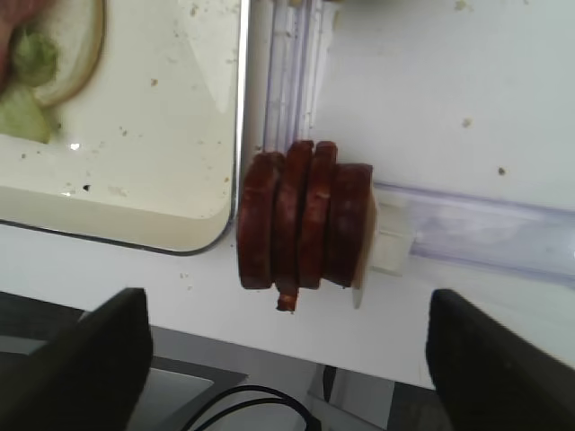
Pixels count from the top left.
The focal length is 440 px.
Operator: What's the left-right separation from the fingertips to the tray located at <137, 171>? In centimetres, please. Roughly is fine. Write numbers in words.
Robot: Eight centimetres to the left.
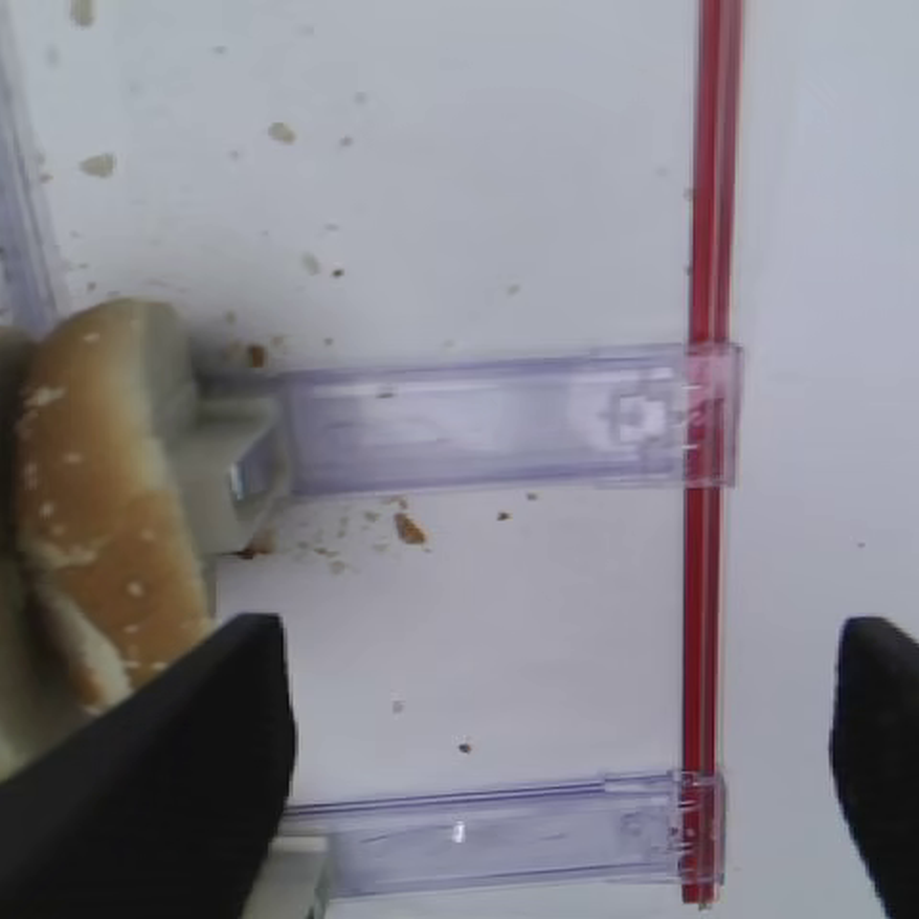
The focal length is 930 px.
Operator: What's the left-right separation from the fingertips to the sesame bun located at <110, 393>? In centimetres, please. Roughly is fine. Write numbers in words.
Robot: Eight centimetres to the left.
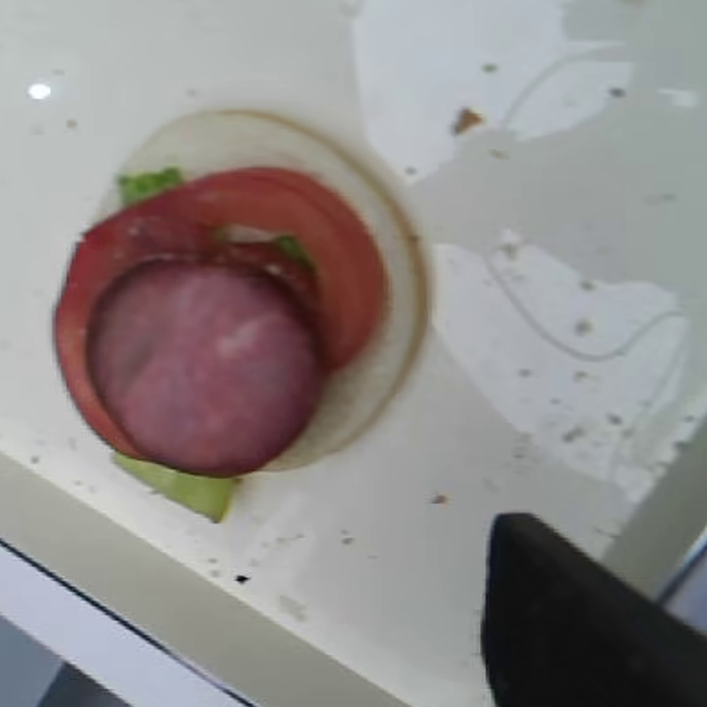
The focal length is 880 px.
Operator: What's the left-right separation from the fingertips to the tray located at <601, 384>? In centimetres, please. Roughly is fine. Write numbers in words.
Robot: Nine centimetres to the right.
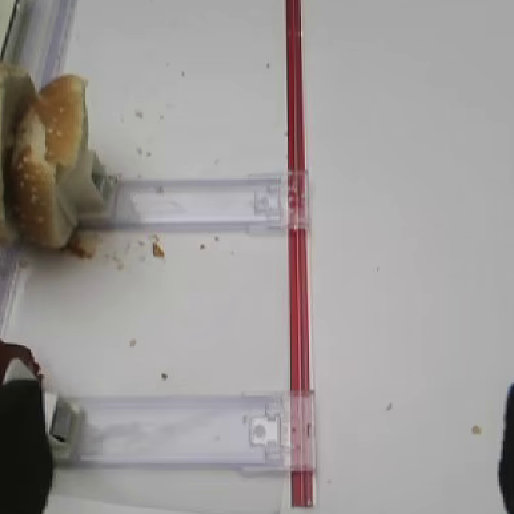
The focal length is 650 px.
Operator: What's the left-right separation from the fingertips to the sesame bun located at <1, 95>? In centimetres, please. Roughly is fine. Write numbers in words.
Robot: Twelve centimetres to the left.
